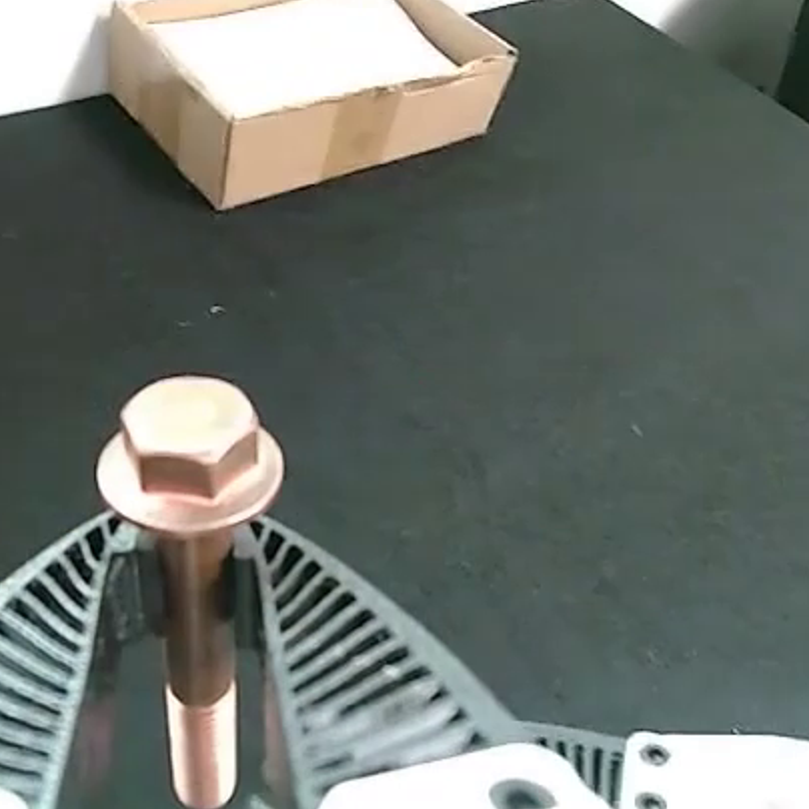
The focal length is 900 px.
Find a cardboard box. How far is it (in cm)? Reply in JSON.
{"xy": [249, 159], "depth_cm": 42.8}
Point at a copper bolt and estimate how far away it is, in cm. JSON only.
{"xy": [191, 469], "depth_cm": 10.7}
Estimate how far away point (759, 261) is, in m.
0.49
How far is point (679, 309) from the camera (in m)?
0.45
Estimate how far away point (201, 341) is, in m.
0.38
